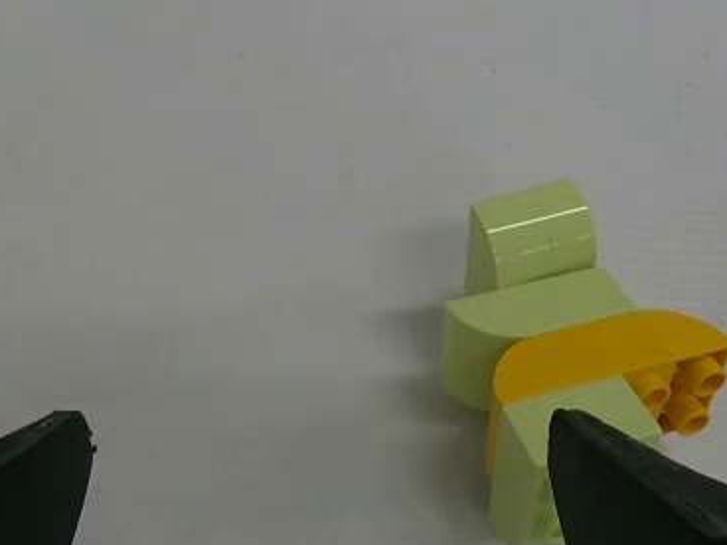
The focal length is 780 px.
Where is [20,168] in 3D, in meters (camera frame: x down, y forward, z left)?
(-0.037, 0.280, 0.124)

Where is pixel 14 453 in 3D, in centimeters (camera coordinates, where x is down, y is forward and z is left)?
(2.8, 11.6, 5.4)

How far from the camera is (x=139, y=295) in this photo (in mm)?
249

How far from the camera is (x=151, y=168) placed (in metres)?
0.281

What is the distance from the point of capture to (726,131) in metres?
0.300

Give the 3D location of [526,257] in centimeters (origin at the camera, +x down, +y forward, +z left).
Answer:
(-0.4, 21.3, -4.4)

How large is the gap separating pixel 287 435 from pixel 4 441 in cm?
10.8

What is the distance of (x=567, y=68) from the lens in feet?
1.046

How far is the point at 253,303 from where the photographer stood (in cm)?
24.8

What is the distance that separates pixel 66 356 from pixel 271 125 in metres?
0.116

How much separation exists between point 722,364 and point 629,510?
0.106 meters

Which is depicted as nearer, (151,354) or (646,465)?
(646,465)

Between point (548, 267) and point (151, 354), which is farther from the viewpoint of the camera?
point (151, 354)

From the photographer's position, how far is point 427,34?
1.077 feet

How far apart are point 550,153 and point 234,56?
0.131 meters

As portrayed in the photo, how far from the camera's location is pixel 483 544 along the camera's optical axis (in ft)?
0.671

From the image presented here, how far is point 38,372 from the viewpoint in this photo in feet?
0.758

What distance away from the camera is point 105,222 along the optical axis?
266 millimetres

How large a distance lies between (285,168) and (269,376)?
0.085 meters

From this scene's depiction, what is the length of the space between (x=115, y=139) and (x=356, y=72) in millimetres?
97

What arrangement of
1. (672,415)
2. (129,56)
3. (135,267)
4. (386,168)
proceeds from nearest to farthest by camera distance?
1. (672,415)
2. (135,267)
3. (386,168)
4. (129,56)

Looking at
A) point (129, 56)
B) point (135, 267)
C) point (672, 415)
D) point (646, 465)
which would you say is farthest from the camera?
point (129, 56)
